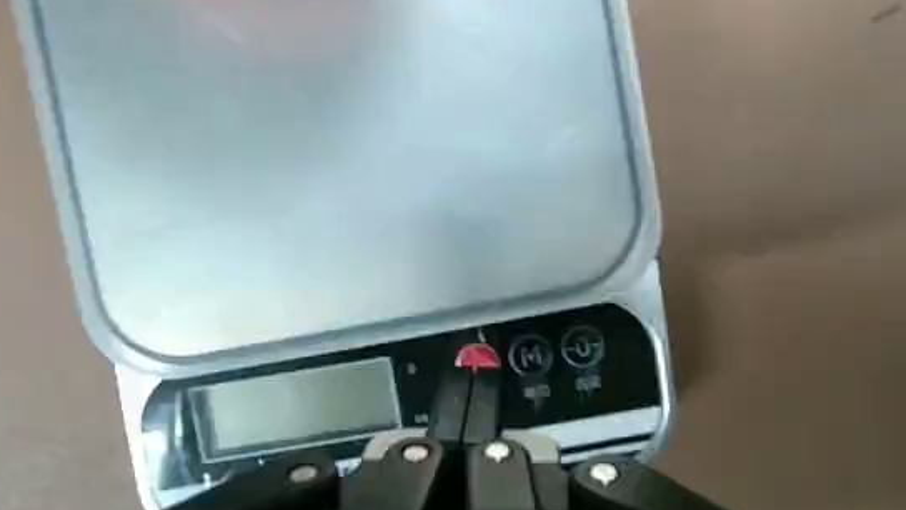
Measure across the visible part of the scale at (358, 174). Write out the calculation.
Actual span ≈ 14.3 cm
Opposite edges: (56, 197), (639, 101)
Span in pixels = √((639 − 56)² + (197 − 101)²) = 591 px
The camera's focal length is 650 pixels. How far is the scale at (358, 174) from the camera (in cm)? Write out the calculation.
Depth = focal length × actual span ÷ span in pixels = 650 × 14.3 ÷ 591 = 15.7 cm
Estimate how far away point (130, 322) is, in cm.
15.6
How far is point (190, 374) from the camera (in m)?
0.16
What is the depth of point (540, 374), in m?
0.18
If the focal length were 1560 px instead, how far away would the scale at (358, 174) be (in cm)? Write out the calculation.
Depth = focal length × actual span ÷ span in pixels = 1560 × 14.3 ÷ 591 = 37.7 cm
